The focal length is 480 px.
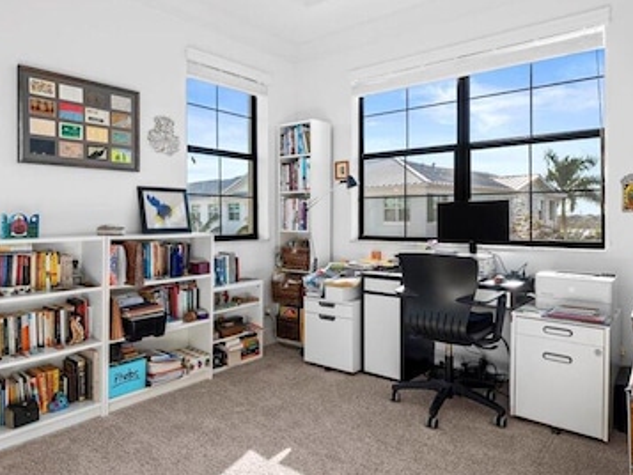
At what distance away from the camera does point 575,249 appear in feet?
11.2

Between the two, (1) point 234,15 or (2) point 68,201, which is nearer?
(2) point 68,201

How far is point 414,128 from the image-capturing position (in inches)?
166

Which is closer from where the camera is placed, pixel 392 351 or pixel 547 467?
pixel 547 467

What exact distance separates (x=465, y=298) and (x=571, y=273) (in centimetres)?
85

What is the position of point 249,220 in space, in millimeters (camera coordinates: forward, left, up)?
(4458, 647, 164)

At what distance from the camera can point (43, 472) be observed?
225 centimetres

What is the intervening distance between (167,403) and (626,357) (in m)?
2.94

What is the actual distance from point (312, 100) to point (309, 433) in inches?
122

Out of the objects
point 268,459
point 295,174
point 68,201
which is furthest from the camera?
point 295,174

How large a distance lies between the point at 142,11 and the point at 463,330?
10.1 ft

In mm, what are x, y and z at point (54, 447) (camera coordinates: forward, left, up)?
(2484, 1391, -1104)

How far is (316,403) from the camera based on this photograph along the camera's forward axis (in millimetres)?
3164

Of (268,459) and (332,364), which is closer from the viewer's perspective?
(268,459)

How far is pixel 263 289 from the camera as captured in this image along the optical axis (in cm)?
439

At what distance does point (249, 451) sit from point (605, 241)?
8.54 feet

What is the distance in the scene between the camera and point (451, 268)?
290cm

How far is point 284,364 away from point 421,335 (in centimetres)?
133

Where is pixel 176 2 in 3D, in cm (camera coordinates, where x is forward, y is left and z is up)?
(350, 107, 178)

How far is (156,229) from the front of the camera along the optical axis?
135 inches

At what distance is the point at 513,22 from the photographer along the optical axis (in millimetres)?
3545

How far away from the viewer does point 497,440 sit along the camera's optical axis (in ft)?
8.93

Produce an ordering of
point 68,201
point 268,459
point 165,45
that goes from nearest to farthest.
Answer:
point 268,459, point 68,201, point 165,45
